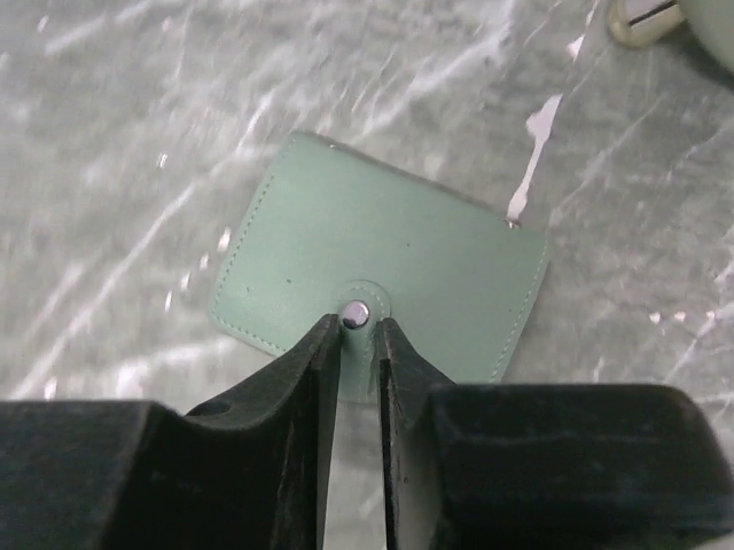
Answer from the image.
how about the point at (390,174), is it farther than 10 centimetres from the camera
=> yep
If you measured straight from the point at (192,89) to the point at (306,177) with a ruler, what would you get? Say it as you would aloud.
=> six centimetres
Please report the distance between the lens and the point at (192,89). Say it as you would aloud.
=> seventeen centimetres
